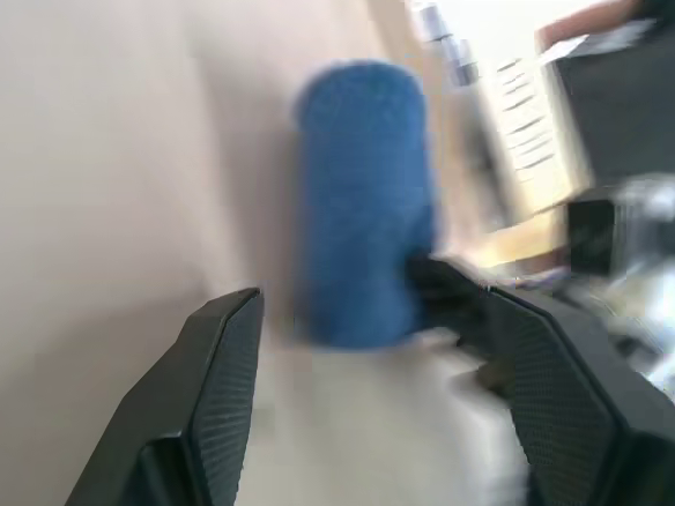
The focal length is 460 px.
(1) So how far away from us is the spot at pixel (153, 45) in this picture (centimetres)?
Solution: 11.7 centimetres.
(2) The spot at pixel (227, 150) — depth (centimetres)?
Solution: 13.0 centimetres.
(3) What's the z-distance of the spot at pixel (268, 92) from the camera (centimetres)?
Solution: 16.0 centimetres.
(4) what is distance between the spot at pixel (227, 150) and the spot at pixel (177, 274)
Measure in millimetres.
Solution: 48 millimetres.
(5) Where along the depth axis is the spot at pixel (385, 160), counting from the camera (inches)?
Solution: 5.8 inches.
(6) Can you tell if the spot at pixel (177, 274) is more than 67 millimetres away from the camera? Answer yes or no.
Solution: Yes.
